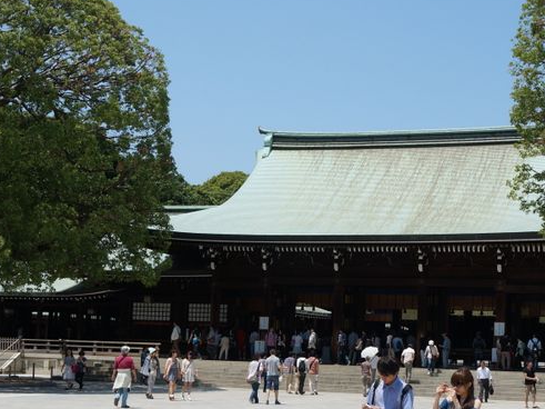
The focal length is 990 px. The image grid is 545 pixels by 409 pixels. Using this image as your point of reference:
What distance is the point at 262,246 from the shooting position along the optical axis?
3687cm

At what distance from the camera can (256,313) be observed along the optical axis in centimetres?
3964

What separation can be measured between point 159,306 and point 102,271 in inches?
342

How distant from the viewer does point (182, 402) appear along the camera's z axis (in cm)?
2658

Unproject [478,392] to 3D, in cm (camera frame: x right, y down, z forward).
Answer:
(643, 586, 3039)

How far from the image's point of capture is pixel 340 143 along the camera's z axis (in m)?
43.9

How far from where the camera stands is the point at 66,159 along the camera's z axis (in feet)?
103

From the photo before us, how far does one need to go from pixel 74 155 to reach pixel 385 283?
12711 mm

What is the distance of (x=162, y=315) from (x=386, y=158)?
11594mm

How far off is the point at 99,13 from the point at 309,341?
13671 millimetres

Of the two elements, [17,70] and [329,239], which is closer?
[17,70]

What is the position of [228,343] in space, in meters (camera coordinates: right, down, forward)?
(-1.69, 5.33, 37.57)

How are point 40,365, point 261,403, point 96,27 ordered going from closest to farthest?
point 261,403 → point 96,27 → point 40,365

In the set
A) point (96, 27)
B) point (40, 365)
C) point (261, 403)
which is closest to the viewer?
point (261, 403)

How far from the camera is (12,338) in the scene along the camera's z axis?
42137 millimetres

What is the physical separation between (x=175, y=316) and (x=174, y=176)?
733 cm

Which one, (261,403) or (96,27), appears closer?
(261,403)

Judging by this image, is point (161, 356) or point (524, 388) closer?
point (524, 388)

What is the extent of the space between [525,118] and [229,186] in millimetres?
51747

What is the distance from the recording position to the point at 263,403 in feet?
88.4

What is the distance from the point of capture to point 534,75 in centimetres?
2535

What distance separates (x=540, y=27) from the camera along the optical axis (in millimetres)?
25088

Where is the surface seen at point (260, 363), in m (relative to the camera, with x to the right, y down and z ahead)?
(-0.33, 4.40, 27.07)
